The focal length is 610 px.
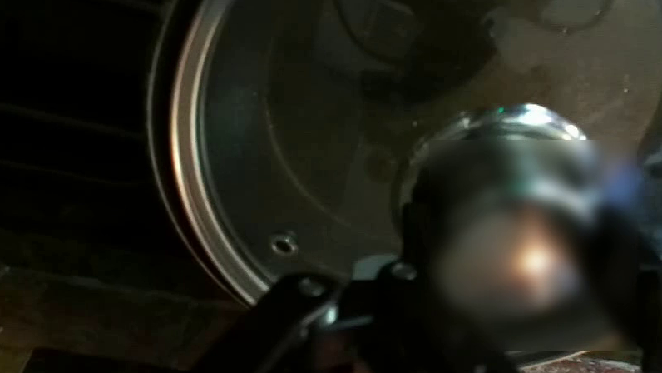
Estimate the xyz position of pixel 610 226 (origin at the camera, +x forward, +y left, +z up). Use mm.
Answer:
(144, -69, -10)

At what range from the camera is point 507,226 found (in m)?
0.146

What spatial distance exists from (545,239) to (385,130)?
0.058 m

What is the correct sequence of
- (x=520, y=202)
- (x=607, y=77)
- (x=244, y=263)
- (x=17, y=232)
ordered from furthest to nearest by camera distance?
(x=17, y=232) → (x=244, y=263) → (x=607, y=77) → (x=520, y=202)

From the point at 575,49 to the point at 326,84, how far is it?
70 mm

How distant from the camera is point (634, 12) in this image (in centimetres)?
15.8

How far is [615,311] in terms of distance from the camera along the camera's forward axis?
0.137 m

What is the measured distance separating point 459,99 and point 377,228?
5.2cm

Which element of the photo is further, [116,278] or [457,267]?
[116,278]

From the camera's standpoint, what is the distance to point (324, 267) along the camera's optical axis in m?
0.208

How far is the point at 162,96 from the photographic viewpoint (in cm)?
16.9

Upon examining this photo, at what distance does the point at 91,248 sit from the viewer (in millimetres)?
350

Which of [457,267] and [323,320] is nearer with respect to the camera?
[323,320]

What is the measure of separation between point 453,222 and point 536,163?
2.7cm

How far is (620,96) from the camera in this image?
0.172 m

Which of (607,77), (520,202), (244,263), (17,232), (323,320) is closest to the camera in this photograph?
(323,320)

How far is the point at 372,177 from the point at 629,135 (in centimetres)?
8.0

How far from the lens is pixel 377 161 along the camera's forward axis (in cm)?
18.6

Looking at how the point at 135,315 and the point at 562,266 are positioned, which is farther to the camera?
the point at 135,315

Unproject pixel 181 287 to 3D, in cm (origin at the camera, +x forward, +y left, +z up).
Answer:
(35.9, 8.4, -5.8)

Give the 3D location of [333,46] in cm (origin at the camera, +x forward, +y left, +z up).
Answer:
(16.6, -0.1, 3.8)

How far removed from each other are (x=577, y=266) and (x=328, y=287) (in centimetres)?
6.9

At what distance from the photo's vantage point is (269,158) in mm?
187
